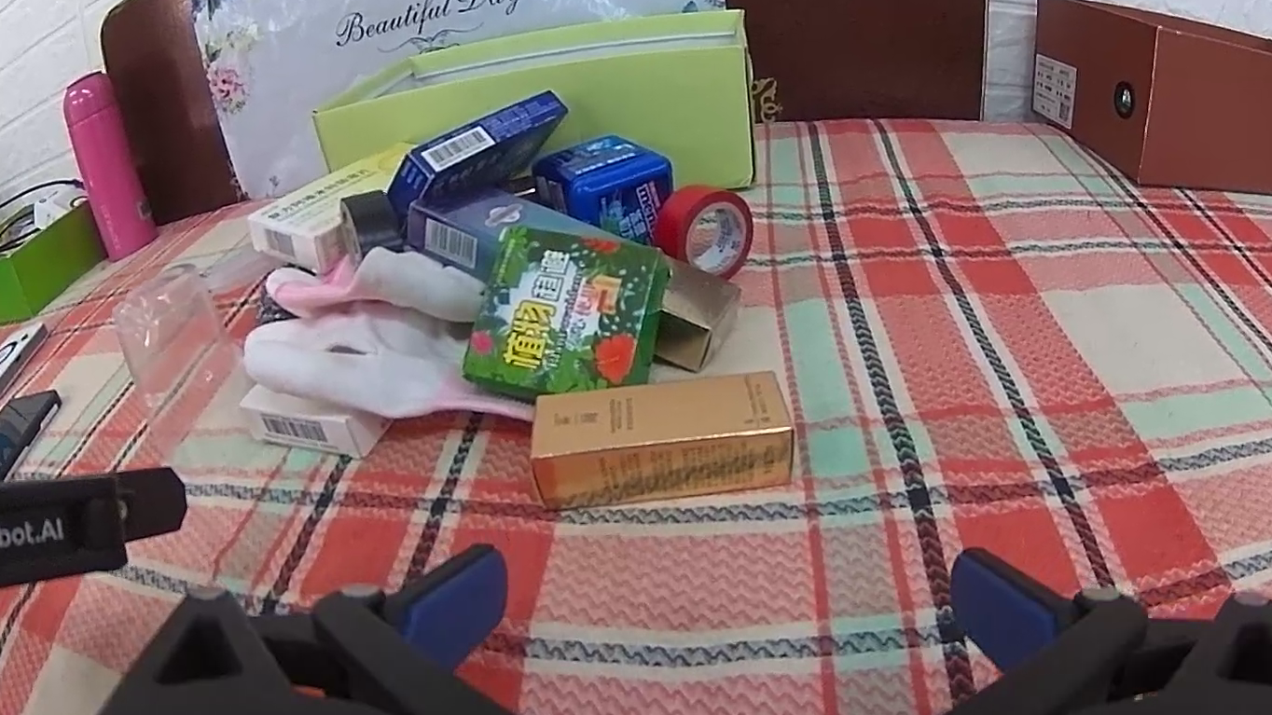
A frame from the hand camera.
- Which of the green carton at pixel (x=566, y=316) and the open light-green box at pixel (x=662, y=90) is at the greater distance from the camera?
- I'd go with the open light-green box.
- Would the gold carton at pixel (x=664, y=442) make it through a 62 millimetres-wide passage?
- yes
- how far away is the gold carton at pixel (x=664, y=442) from the camera in this shot
No need to be exact.
- I'd estimate 204 millimetres.
- What's the depth of the brown box at pixel (x=1219, y=97) in this frame? No need to be exact.
- About 341 millimetres.
